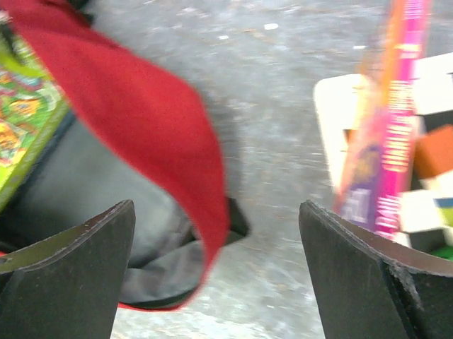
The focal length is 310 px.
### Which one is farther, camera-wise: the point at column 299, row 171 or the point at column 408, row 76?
It would be the point at column 299, row 171.

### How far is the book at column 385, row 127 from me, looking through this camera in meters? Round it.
It's roughly 0.19 meters from the lens.

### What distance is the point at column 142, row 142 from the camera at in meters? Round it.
Somewhere near 0.25 meters.

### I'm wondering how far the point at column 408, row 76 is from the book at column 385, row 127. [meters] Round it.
Roughly 0.03 meters in a straight line.

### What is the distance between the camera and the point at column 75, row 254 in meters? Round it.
Approximately 0.09 meters.

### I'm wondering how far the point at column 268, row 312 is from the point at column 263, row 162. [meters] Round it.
Straight line: 0.15 meters.

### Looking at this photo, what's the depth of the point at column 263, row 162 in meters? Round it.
Estimated at 0.33 meters.

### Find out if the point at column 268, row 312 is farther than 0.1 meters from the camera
yes

